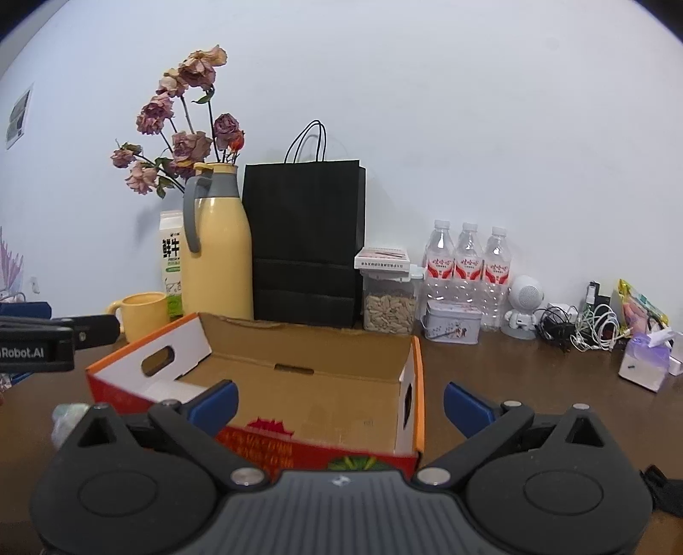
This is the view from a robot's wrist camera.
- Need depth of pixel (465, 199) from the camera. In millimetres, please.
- 626 mm
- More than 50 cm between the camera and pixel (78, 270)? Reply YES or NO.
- YES
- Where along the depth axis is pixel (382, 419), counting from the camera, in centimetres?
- 34.2 cm
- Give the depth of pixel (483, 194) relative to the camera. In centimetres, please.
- 61.4 cm
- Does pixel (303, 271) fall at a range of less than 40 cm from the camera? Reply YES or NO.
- NO
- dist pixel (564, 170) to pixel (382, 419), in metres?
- 0.679 m
